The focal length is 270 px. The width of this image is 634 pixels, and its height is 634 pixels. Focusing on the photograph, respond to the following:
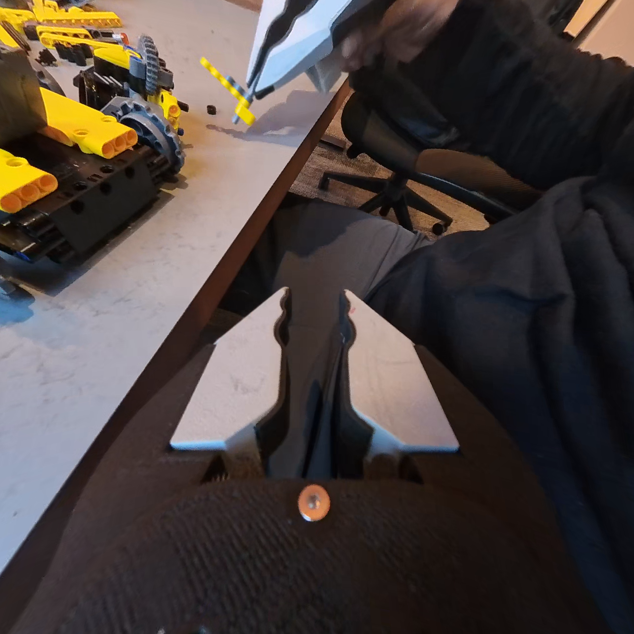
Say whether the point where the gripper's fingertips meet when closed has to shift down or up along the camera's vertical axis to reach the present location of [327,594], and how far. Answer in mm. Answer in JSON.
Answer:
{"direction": "down", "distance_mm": 56}

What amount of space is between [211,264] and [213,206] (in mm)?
49

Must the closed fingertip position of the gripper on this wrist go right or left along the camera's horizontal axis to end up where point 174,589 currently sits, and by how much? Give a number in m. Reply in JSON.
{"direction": "left", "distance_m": 0.021}

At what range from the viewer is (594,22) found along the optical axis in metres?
3.170

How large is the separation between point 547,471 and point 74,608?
15.4 cm

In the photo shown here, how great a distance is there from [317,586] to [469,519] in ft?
0.094

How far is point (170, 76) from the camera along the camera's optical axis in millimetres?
170

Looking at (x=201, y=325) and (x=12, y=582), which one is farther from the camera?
(x=201, y=325)

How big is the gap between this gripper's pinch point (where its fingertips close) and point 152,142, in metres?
0.133

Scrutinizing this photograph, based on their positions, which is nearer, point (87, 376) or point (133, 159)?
point (87, 376)

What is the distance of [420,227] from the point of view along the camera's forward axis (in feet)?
4.284

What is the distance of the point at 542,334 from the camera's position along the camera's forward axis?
0.132 meters

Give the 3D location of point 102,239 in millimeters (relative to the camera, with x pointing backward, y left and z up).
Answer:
(-145, 116, 42)

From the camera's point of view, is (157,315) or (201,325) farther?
(201,325)

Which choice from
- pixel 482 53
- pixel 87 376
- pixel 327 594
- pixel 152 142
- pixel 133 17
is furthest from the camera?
pixel 133 17

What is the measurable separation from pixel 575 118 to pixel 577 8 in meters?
0.719

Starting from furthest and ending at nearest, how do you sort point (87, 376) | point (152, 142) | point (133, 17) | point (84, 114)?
1. point (133, 17)
2. point (152, 142)
3. point (84, 114)
4. point (87, 376)

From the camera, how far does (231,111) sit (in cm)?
23.9

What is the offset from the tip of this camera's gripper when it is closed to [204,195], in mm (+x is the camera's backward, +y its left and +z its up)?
(-25, 75, 66)

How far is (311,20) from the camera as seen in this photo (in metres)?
0.180

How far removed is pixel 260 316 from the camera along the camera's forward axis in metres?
0.108

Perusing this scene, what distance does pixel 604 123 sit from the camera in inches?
8.90

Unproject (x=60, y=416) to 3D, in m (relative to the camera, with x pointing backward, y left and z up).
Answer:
(-0.101, 0.098, -0.038)

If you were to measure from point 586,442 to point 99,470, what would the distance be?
0.167 meters

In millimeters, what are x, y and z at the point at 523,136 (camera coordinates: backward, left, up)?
(-255, -198, 173)

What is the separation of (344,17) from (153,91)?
135mm

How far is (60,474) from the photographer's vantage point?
0.304ft
